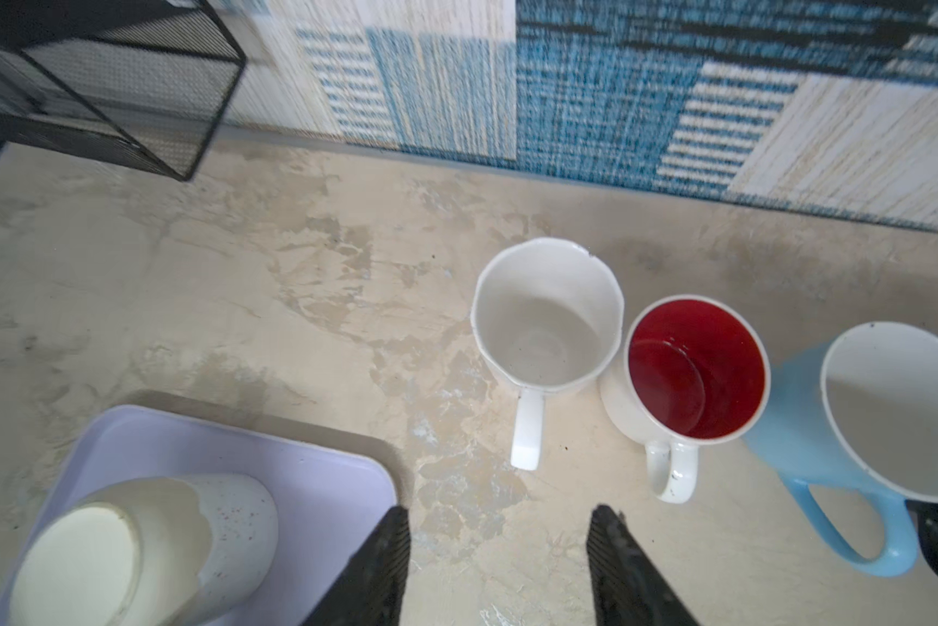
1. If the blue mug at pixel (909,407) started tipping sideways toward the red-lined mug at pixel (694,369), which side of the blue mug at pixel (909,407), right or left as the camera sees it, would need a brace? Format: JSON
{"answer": "left"}
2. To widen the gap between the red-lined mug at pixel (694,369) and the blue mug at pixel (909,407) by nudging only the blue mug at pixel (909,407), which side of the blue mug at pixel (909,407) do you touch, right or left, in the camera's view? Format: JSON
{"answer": "left"}
